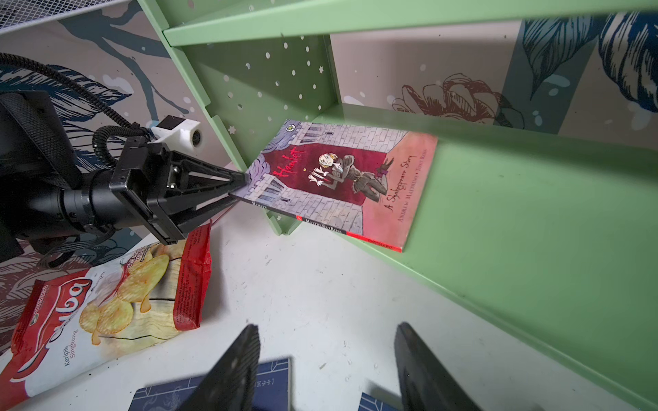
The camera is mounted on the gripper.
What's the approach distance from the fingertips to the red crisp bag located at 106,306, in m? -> 0.146
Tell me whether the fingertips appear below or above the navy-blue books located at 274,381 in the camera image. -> above
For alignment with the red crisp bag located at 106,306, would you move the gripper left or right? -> left
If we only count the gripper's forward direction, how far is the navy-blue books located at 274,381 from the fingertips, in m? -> 0.076
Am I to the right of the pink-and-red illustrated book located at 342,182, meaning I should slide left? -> no
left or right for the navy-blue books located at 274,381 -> left
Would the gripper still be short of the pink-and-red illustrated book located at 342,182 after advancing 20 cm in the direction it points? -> no
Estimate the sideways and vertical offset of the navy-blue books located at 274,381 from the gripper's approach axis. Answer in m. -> 0.057 left; 0.178 down
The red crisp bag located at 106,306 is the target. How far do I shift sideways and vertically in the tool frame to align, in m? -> 0.288 left; 0.157 down
